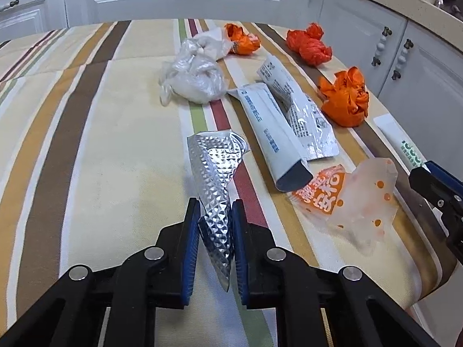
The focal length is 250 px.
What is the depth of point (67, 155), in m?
0.169
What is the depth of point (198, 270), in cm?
12.0
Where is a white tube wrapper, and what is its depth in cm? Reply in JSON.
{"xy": [284, 154], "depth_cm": 15.4}
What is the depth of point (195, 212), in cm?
10.5
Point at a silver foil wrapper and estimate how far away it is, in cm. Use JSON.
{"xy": [215, 152], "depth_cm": 13.1}
